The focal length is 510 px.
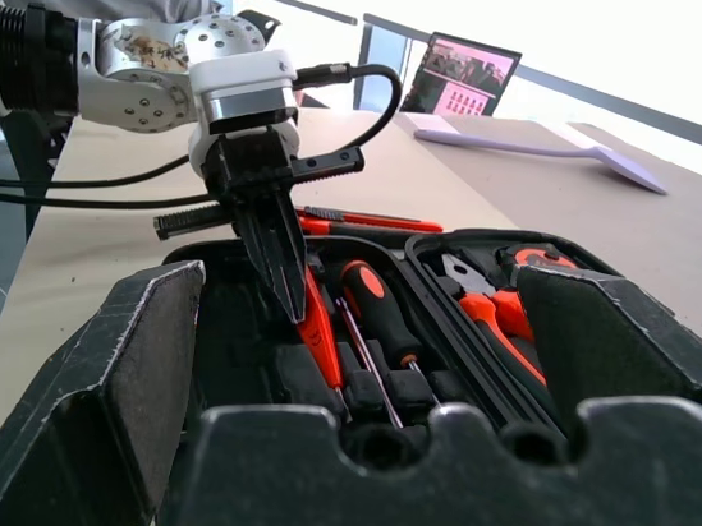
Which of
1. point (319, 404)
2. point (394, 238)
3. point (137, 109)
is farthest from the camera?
point (394, 238)

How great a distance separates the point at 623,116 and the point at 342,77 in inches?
32.46

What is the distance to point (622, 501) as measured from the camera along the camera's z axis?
0.143 ft

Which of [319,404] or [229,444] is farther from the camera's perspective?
[319,404]

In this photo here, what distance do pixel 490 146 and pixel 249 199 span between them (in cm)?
46.7

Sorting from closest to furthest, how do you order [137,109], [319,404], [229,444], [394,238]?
[229,444] < [319,404] < [137,109] < [394,238]

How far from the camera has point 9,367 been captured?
0.762ft

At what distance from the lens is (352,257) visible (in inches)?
13.08

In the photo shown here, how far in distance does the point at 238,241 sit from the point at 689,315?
0.335 meters

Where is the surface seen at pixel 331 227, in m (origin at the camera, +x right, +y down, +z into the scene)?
(-0.014, -0.027, 0.379)

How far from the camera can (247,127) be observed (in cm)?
24.0

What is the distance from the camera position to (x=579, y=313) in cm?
8.1

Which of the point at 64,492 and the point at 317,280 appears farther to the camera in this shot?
the point at 317,280

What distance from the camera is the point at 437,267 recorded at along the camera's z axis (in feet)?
1.122

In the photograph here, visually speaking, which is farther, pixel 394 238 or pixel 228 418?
pixel 394 238

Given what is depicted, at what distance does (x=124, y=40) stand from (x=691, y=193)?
0.650 m

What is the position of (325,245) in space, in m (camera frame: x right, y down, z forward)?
(-0.016, -0.012, 0.327)

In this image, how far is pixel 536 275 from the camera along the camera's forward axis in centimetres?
9.6

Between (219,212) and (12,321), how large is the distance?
123 mm

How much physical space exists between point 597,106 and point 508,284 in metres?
0.761

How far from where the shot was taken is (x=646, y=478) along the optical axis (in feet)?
0.150

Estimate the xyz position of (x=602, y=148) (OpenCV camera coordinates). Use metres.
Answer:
(0.319, -0.146, 0.655)

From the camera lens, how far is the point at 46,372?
0.059 metres
